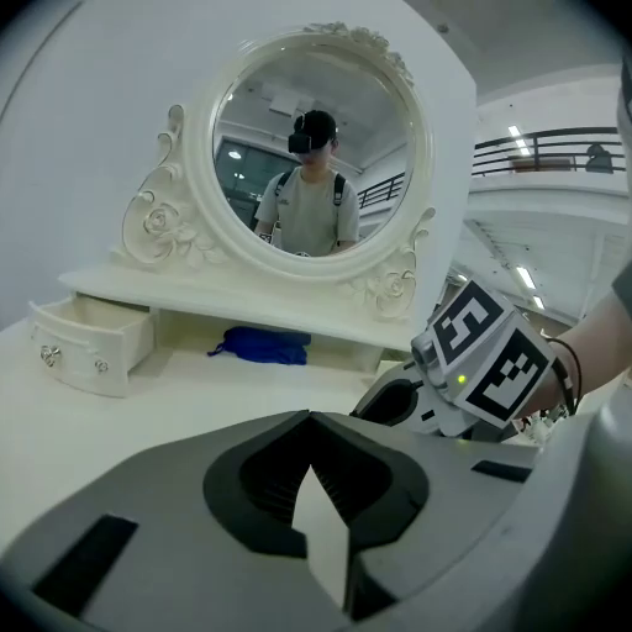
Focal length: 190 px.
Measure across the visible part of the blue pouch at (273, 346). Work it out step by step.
True size ~ 15.3 cm
Opposite edges: (222, 341), (305, 350)
Size in pixels = sqrt((305 - 222)**2 + (350 - 341)**2) = 83 px
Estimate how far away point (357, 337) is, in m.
0.305
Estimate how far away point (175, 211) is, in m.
0.256
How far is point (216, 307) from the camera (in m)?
0.234
